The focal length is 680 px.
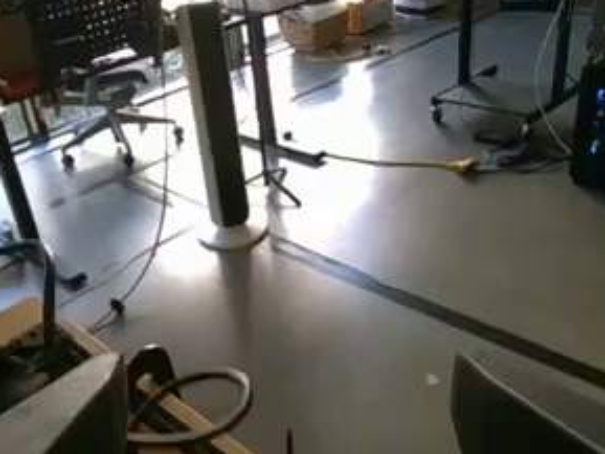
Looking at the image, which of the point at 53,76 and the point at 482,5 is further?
the point at 482,5

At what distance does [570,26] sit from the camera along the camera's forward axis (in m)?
3.417

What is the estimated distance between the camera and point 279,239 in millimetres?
2785

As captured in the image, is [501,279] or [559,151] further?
[559,151]

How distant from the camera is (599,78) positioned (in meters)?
2.788

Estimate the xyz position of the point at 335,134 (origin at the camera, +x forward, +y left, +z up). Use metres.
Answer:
(3.666, -0.167, 0.483)

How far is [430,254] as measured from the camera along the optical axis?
8.527 ft

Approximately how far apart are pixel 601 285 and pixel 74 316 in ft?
5.980

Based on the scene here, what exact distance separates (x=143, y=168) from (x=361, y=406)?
2.092 m

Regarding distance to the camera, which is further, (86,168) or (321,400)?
(86,168)

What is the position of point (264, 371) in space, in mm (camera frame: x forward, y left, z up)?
(2067, 119, -444)

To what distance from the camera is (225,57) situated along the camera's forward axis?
248.6cm

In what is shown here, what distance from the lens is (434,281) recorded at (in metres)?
2.427

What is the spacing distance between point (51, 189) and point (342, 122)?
160.0 cm

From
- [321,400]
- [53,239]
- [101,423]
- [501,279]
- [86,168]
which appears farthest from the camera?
[86,168]

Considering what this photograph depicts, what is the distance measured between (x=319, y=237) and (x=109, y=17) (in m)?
1.140

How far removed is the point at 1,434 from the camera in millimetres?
70

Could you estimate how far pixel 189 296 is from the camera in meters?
2.461

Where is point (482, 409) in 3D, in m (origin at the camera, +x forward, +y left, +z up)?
(0.097, -0.025, -0.026)

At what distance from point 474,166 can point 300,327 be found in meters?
1.359

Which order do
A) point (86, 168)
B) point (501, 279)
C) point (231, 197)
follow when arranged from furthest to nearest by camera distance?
point (86, 168)
point (231, 197)
point (501, 279)

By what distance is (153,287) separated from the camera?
2.537 m

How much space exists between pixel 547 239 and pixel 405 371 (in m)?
0.930
